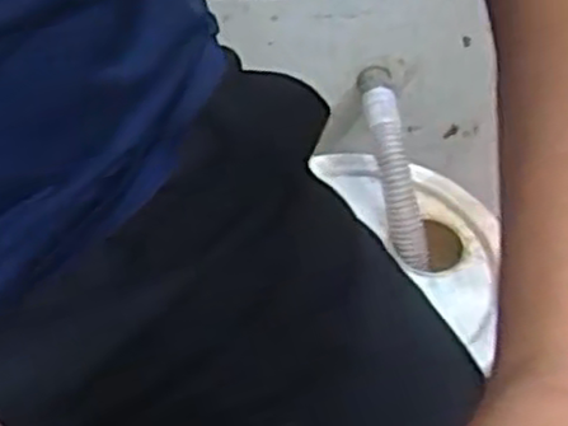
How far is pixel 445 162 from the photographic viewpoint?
1054mm

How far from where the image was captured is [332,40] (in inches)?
36.45

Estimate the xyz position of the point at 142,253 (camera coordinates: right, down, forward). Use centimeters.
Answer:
(-6.5, 1.9, 39.2)

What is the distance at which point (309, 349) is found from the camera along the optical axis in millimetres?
403

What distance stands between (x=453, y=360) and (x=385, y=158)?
0.49 m

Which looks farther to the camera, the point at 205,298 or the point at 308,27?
the point at 308,27

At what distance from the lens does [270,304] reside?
0.40 m

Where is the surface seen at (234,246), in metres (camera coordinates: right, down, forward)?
(-0.024, 0.016, 0.405)

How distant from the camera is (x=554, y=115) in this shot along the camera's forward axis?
270mm

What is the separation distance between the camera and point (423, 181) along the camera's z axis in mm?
974

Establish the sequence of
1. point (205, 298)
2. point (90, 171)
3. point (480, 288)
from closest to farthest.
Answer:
point (90, 171), point (205, 298), point (480, 288)

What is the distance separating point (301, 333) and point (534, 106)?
0.17 meters

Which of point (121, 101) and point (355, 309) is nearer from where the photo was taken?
point (121, 101)

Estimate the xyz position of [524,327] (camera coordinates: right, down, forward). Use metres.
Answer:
(0.062, 0.030, 0.235)

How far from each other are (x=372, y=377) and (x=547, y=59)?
0.18 m

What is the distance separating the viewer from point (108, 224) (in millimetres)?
383

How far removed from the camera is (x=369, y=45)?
935mm

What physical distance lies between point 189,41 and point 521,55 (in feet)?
0.58

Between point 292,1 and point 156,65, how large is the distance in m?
0.52

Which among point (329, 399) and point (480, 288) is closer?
point (329, 399)

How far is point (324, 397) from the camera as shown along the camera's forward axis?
0.39m

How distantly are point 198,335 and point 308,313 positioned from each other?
0.06 m

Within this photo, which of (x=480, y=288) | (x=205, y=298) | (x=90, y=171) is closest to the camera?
(x=90, y=171)
